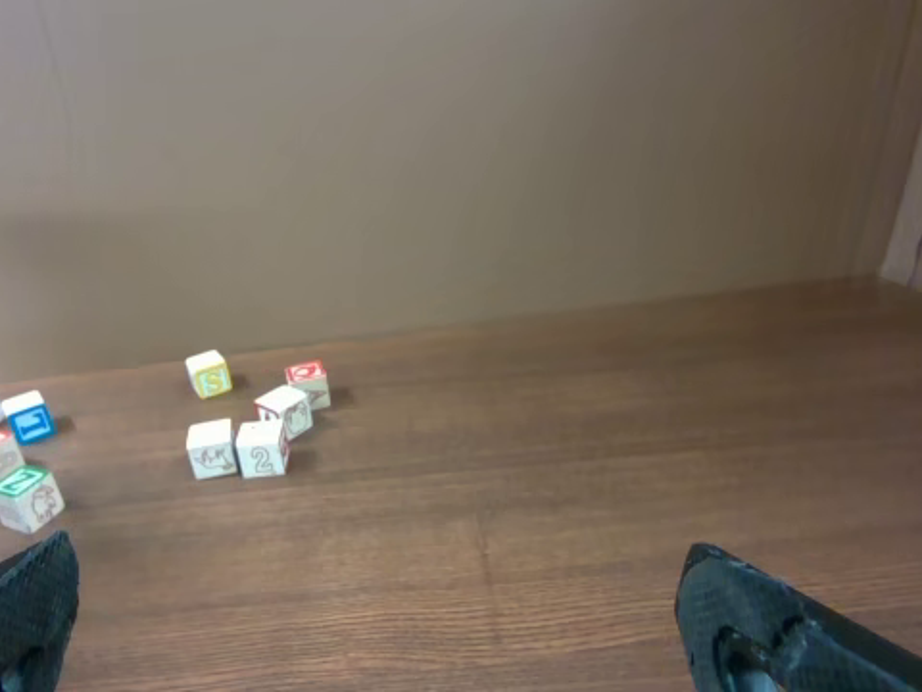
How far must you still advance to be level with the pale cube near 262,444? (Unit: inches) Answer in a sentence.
The fingertips would draw level with the pale cube near 262,444 after a forward move of 11.5 inches.
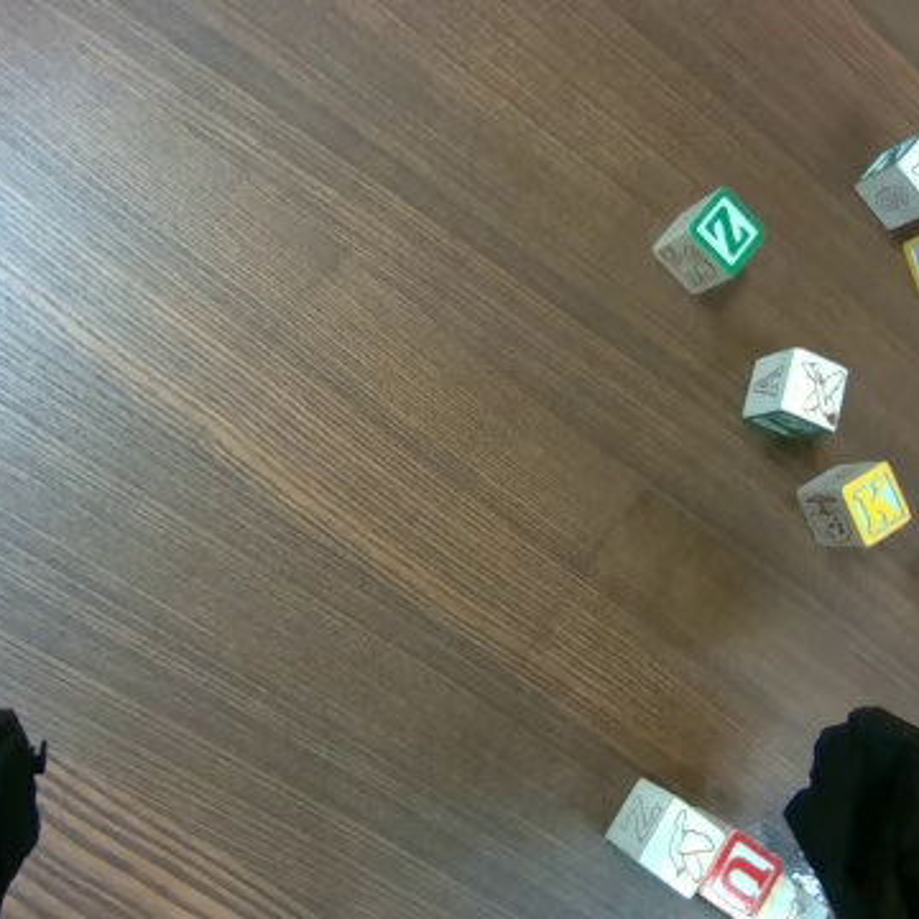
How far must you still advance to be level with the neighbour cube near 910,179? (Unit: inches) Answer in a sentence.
The fingertips would draw level with the neighbour cube near 910,179 after a forward move of 13.4 inches.
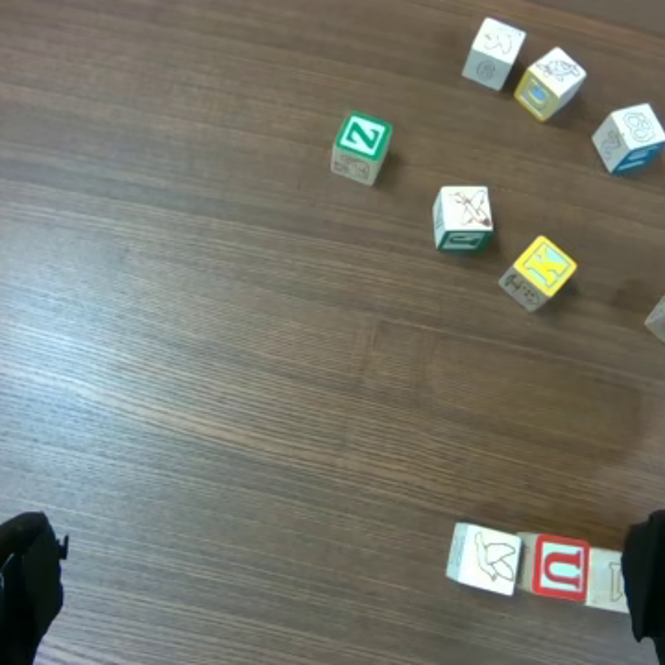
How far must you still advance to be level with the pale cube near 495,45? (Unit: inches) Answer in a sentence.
The fingertips would draw level with the pale cube near 495,45 after a forward move of 15.0 inches.
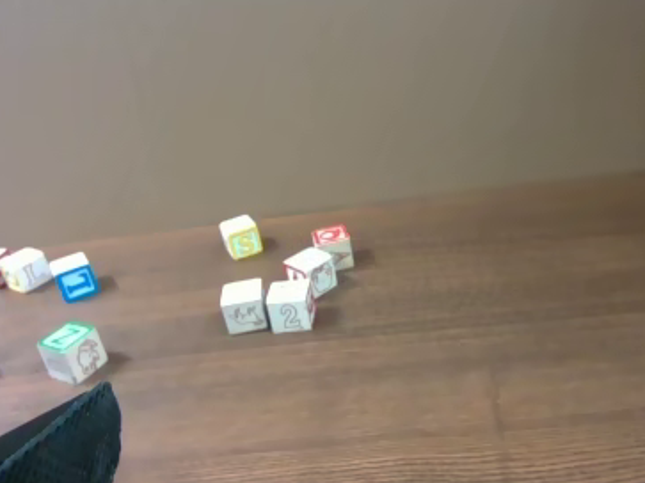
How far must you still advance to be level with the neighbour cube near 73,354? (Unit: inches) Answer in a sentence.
The fingertips would draw level with the neighbour cube near 73,354 after a forward move of 10.0 inches.
